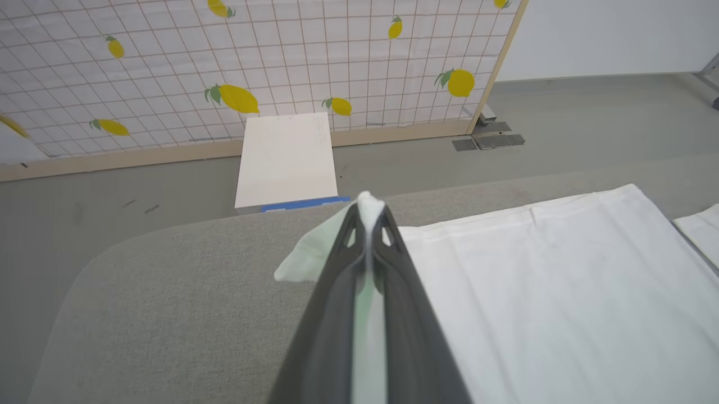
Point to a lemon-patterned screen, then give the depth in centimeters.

(253, 68), 64 centimeters

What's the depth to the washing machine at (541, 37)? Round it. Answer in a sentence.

No washing machine in view, so I can't say.

